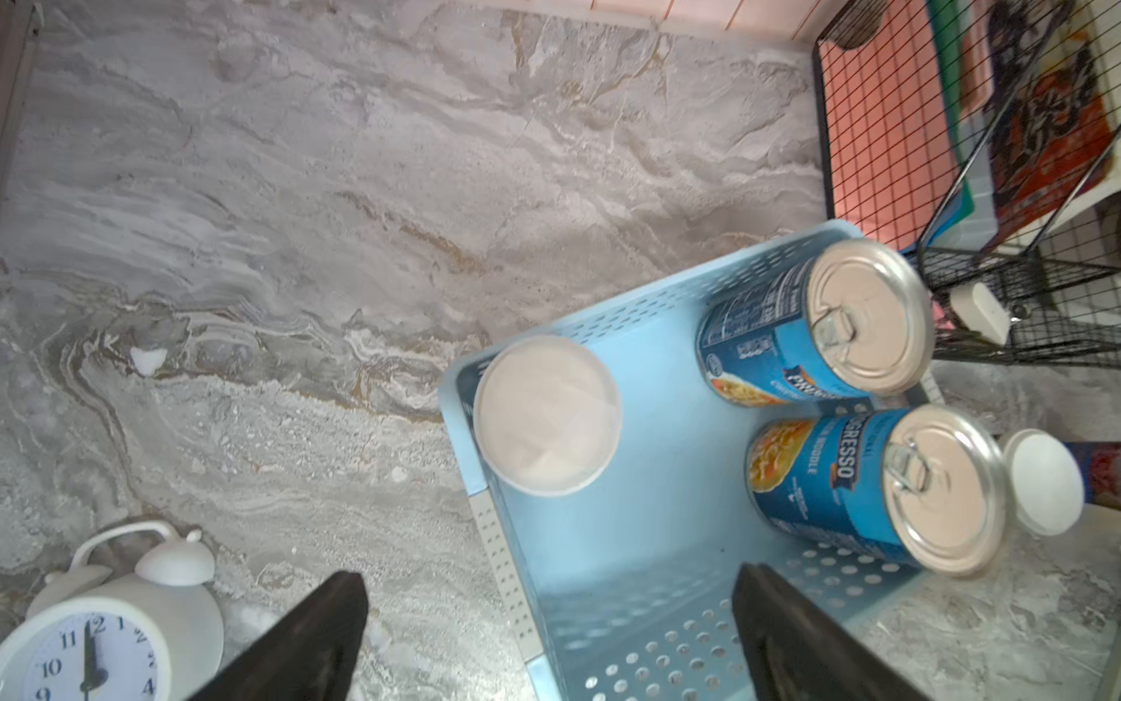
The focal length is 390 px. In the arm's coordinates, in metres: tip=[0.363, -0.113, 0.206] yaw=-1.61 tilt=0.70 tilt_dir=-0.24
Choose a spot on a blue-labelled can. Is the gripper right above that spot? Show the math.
Blue-labelled can: at (827, 332)
Going straight down, the gripper lands at: (509, 491)
Gap right in the image ~ 0.163 m
Gap up in the image ~ 0.084 m
Image right, in the arm's axes = (cos(yaw), sin(yaw)) = (cos(-1.61), sin(-1.61)) = (-0.039, -0.999)
Image up, in the arm's axes = (-sin(yaw), cos(yaw)) = (0.999, -0.039)
Move = gap right * image right + gap up * image up = 0.163 * (-0.039, -0.999) + 0.084 * (0.999, -0.039) = (0.078, -0.166) m
Goal = tip + move = (0.363, -0.113) + (0.078, -0.166) = (0.441, -0.279) m
Distance to move = sqrt(0.078**2 + (-0.166)**2) = 0.183 m
Lined up (within 0.02 m)? 0.183 >= 0.02, so no
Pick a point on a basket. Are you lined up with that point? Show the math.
Basket: at (616, 561)
Going straight down, the gripper lands at: (509, 491)
Gap right in the image ~ 0.078 m
Gap up in the image ~ -0.046 m
Image right, in the arm's axes = (cos(yaw), sin(yaw)) = (cos(-1.61), sin(-1.61)) = (-0.039, -0.999)
Image up, in the arm's axes = (-sin(yaw), cos(yaw)) = (0.999, -0.039)
Move = gap right * image right + gap up * image up = 0.078 * (-0.039, -0.999) + (-0.046) * (0.999, -0.039) = (-0.049, -0.076) m
Goal = tip + move = (0.363, -0.113) + (-0.049, -0.076) = (0.314, -0.189) m
Distance to move = sqrt((-0.049)**2 + (-0.076)**2) = 0.090 m
Lined up (within 0.02 m)? 0.090 >= 0.02, so no
